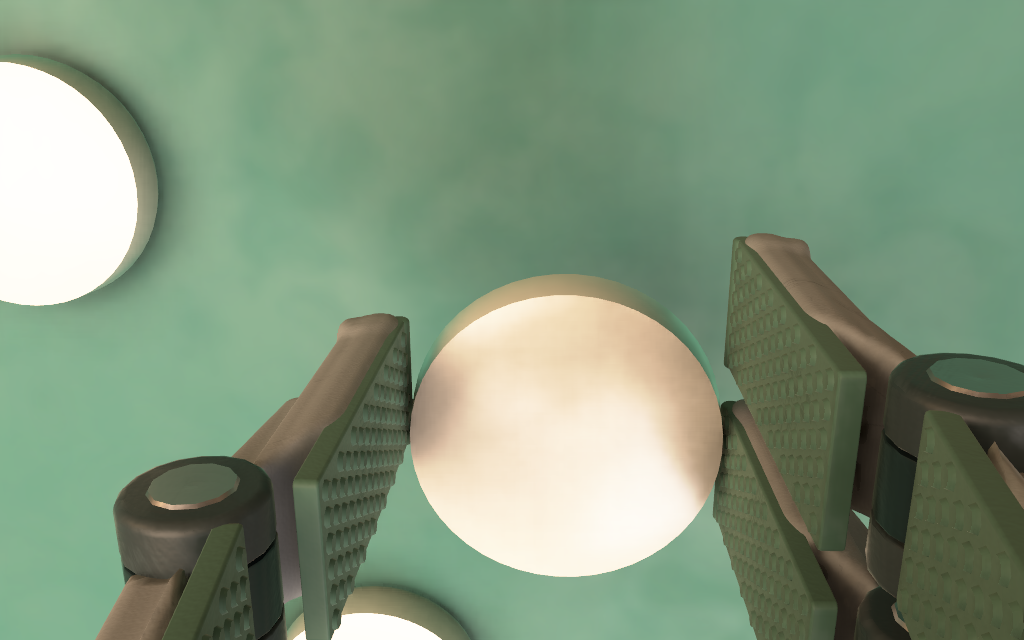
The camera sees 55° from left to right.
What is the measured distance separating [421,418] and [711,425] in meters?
0.055

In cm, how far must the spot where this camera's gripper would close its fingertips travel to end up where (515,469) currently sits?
1.8

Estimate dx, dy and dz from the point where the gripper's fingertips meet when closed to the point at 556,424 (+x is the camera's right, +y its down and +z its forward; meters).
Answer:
(-0.001, 0.000, 0.009)

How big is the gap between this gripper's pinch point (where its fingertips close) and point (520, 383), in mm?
13

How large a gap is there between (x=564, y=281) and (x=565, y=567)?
58 mm

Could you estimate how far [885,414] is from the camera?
0.121 metres

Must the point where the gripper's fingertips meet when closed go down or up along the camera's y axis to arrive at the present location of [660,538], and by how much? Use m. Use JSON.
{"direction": "down", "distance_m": 0.024}

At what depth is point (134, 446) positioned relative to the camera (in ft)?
0.898

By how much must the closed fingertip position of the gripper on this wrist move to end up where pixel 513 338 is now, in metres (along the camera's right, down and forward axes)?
(-0.009, -0.016, 0.005)

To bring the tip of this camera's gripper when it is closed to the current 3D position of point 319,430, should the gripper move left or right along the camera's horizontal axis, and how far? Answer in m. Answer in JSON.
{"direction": "left", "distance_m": 0.038}

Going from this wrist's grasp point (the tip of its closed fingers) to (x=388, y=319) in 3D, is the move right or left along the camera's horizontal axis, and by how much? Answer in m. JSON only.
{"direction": "left", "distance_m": 0.033}

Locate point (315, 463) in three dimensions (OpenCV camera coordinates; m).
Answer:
(-0.027, 0.020, 0.135)

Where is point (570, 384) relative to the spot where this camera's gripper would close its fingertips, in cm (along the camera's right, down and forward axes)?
(0.1, -0.8, 0.6)

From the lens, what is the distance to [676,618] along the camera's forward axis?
28.4 cm

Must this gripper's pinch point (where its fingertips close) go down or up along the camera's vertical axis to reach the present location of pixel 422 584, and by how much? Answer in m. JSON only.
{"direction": "down", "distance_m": 0.058}

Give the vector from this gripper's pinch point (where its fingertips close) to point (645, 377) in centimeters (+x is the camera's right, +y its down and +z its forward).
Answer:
(1.5, -0.9, 0.5)

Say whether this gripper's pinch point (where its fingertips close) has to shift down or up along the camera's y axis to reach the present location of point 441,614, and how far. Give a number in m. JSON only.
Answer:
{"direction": "down", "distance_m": 0.066}

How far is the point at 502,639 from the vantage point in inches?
11.39

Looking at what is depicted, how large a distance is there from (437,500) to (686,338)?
58mm

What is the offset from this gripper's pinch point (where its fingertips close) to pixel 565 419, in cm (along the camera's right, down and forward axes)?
(0.0, -0.1, 0.9)
